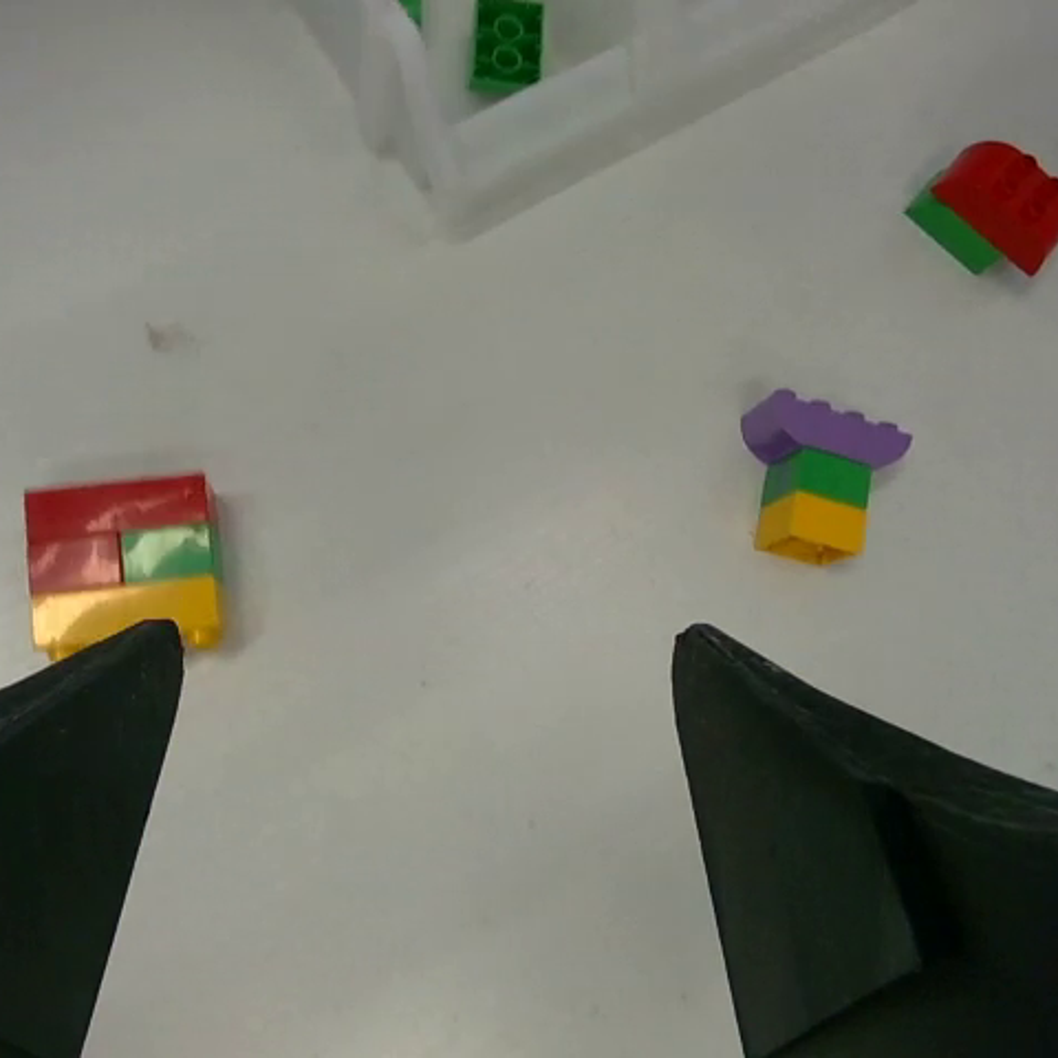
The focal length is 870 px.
Query: An arm moving in from the image's left side grabs the first object it reaches horizontally. Which is it, the green lego @ [508, 65] or the purple lego @ [785, 424]?
Result: The green lego.
Query: In a top-bottom mirrored copy of this photo, which side shows the purple lego @ [785, 424], right or left?
Result: Right.
Query: If this photo were cropped to just its left half, would most of the orange-yellow brick @ [805, 527] survive the crop?
Result: No.
